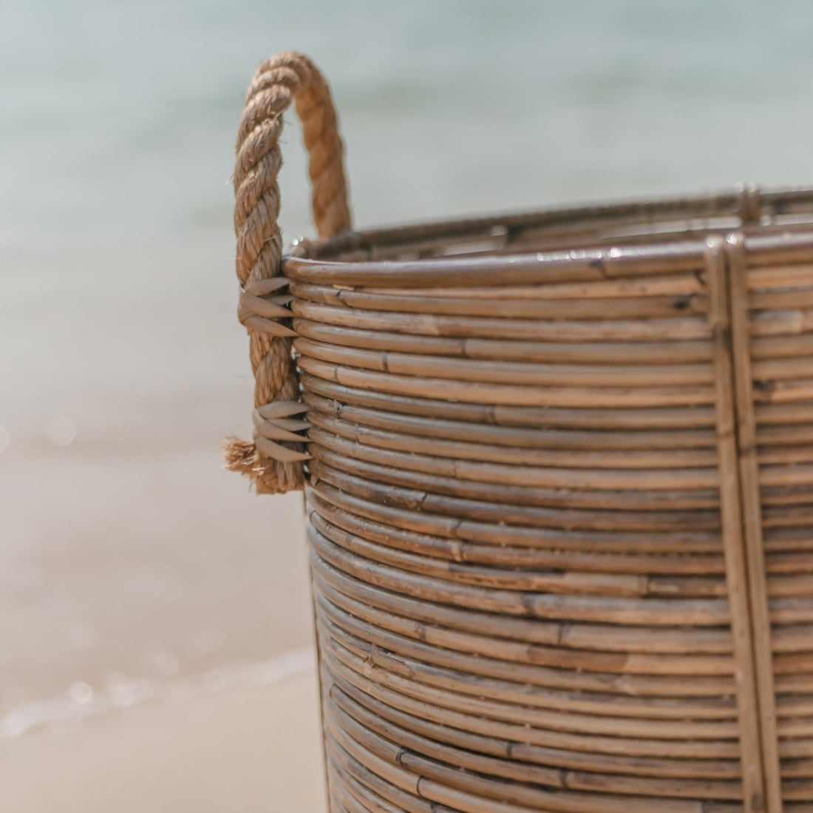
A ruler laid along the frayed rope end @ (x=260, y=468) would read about 4.5cm.
